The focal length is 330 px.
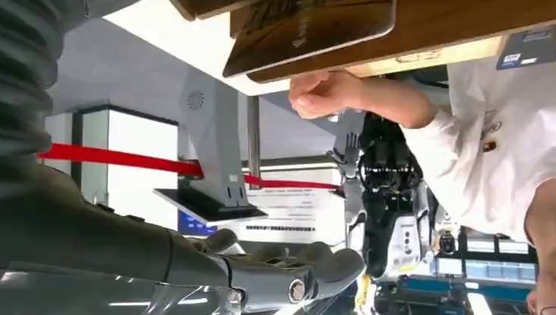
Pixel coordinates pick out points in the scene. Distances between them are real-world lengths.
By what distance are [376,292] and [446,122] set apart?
5.138ft

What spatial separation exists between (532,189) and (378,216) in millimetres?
1300

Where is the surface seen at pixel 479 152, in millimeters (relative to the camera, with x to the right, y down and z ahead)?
(457, -11, 751)

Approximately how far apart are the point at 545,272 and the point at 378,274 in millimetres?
1352

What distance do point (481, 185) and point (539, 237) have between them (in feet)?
0.490

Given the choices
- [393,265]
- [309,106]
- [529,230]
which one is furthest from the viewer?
[393,265]

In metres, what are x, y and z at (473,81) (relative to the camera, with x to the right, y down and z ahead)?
(0.459, -0.178, 0.782)

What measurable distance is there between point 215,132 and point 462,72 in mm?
921

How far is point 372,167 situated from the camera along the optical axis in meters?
1.998

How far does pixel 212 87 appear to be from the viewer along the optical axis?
1.414m

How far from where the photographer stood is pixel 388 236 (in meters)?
1.883

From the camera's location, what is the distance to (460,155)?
75.3 centimetres

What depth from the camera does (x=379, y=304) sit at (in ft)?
6.496

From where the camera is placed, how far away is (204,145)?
140.6 centimetres

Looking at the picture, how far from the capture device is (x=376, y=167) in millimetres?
1995

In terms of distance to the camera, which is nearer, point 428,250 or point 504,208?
point 504,208

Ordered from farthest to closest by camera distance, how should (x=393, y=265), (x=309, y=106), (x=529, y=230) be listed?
(x=393, y=265) → (x=529, y=230) → (x=309, y=106)

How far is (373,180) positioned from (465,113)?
1.223 metres

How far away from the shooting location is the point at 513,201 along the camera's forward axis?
696mm

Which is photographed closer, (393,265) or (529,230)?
(529,230)

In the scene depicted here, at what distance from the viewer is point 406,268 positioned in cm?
191.0

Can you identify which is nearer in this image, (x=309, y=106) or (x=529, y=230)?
(x=309, y=106)

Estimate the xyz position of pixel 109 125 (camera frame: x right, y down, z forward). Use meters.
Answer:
(-1.595, -0.306, 3.101)
